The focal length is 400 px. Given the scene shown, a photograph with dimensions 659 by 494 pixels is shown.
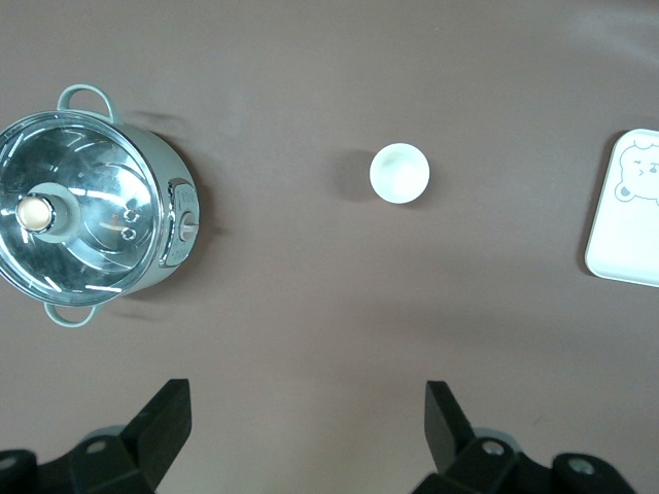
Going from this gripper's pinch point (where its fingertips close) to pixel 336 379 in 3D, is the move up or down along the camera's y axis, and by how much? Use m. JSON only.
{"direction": "down", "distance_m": 0.145}

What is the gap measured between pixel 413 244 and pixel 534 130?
243 mm

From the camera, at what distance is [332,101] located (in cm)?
59.0

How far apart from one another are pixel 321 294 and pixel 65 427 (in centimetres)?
50.3

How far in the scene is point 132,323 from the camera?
65.0cm

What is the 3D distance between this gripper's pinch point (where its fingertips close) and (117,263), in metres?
0.47

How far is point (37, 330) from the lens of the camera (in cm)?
65.8

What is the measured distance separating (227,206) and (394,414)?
0.43 metres

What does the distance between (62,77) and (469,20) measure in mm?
611

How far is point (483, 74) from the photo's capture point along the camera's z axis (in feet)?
1.89

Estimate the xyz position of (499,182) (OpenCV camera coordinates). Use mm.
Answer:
(250, -103, 596)

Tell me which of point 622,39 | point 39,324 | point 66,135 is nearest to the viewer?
point 66,135

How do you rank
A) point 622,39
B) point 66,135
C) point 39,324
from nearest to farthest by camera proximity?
1. point 66,135
2. point 622,39
3. point 39,324

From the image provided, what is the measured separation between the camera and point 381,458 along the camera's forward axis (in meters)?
0.66

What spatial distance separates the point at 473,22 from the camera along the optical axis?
567 mm

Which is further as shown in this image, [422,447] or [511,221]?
[422,447]

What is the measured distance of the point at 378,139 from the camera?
1.952ft

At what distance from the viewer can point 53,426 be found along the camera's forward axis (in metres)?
0.68

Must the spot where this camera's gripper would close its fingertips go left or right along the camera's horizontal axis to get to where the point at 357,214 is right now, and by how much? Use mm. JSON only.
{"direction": "right", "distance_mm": 49}

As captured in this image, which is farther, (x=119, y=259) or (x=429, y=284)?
(x=429, y=284)

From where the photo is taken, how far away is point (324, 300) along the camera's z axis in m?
0.63

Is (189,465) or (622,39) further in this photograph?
(189,465)

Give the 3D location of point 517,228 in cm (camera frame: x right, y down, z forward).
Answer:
(28.0, -3.4, 60.4)

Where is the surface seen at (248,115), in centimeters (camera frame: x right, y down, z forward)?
(-12.6, -20.4, 59.8)

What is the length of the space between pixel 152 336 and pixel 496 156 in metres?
0.61

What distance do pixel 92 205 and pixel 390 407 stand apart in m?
0.54

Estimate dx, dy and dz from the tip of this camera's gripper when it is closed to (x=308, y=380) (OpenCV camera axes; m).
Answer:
(-0.029, 0.148, 0.485)
